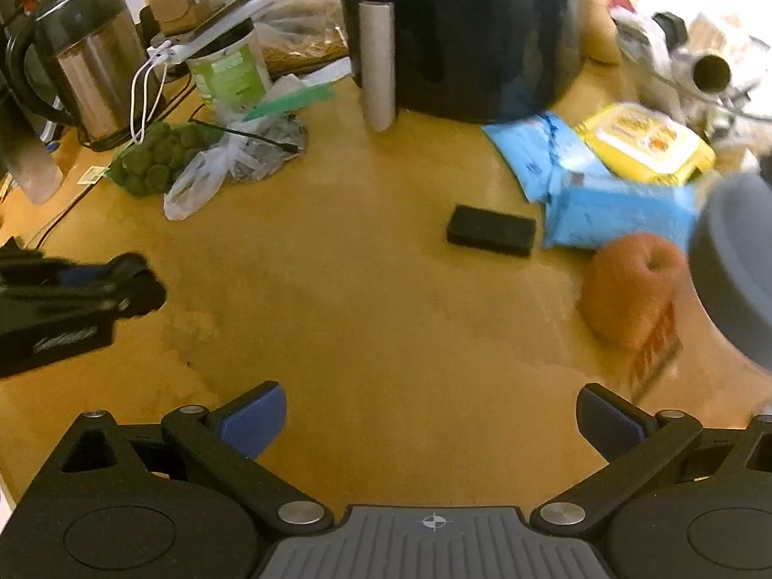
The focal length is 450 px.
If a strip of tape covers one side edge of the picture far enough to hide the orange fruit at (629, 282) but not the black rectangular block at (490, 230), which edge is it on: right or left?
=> right
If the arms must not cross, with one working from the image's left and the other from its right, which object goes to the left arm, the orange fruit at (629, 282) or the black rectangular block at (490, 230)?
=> the black rectangular block
